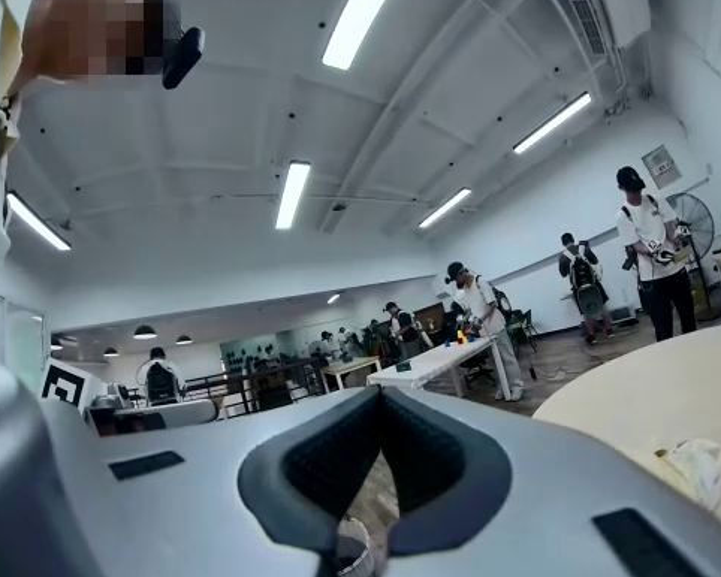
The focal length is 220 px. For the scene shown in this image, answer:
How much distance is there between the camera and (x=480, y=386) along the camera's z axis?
3.125m

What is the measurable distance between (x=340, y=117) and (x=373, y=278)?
143.61 inches

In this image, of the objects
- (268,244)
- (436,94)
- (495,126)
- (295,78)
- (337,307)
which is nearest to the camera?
(295,78)

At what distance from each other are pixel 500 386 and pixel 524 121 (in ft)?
14.271

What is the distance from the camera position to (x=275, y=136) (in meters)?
2.736

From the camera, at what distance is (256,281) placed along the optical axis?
14.241ft

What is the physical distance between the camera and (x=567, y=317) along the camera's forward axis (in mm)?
3670

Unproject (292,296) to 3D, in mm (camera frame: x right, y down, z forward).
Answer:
(-1426, 178, 4631)

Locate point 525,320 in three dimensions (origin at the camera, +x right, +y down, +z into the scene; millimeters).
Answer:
(3612, 744, 4193)

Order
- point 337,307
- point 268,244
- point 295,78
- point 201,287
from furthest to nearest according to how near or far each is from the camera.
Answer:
point 337,307 → point 268,244 → point 201,287 → point 295,78

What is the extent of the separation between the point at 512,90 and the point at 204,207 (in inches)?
218.01

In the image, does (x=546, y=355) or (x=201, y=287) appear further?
(x=201, y=287)

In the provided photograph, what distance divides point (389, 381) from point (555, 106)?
493.1 cm

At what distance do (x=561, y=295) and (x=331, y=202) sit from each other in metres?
5.309

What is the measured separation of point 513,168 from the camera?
3841 mm

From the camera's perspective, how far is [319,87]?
7.061 ft

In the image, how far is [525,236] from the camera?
420.1 centimetres

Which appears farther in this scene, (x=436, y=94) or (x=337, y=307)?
(x=337, y=307)

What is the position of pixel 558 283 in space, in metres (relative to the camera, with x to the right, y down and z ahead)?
(4.208, -0.071, 3.778)

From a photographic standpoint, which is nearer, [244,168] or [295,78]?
[295,78]

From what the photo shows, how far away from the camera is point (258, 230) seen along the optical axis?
4.563 m

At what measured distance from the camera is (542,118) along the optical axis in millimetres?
2591

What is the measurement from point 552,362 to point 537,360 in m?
0.385
